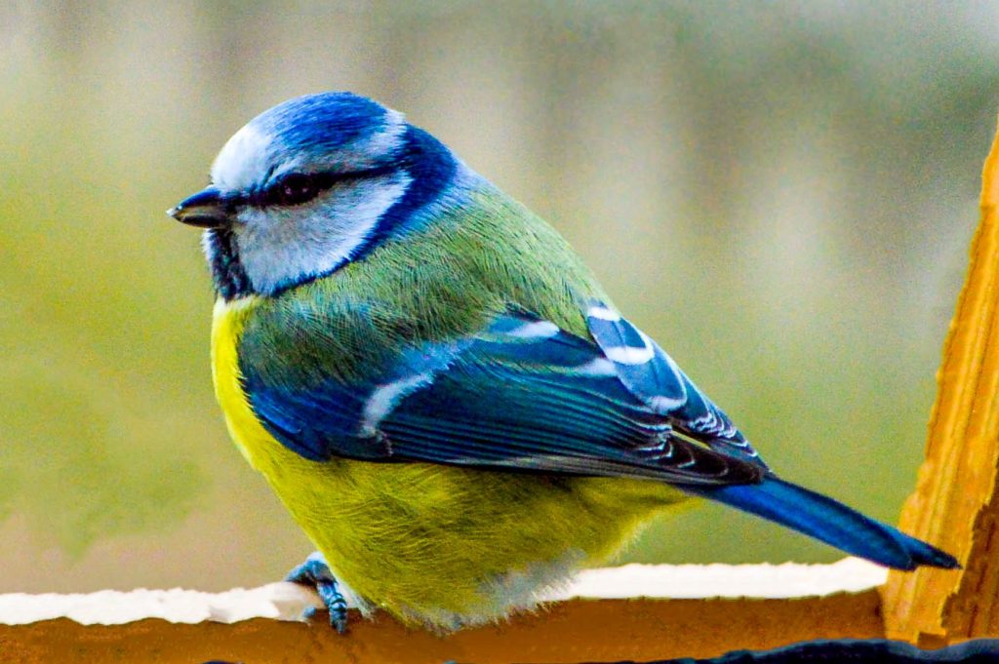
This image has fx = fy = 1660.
Prompt: Would the bird make it through a 8 centimetres-wide passage?
Response: Yep

Prompt: Next: overall length of the bird. Answer in centimetres.
Response: 11.0

Prompt: Guess how far the bird is from the lens. Answer in centimetres.
Response: 21.5

